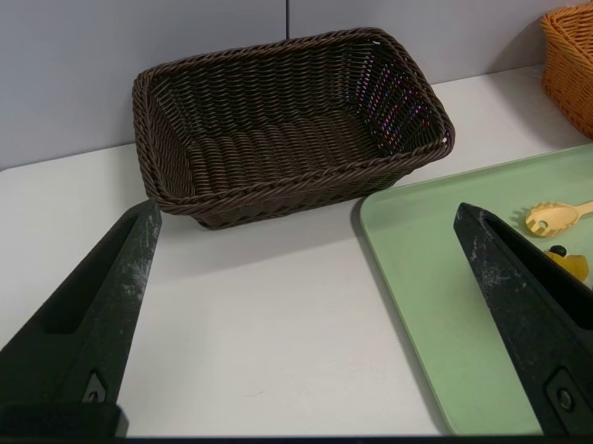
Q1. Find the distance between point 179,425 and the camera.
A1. Close to 33.6 cm.

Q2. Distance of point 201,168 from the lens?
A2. Close to 47.3 cm.

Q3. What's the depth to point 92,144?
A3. Estimated at 49.8 cm.

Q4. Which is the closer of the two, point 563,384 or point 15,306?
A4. Point 563,384.

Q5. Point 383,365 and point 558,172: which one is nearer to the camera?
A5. The nearer one is point 383,365.

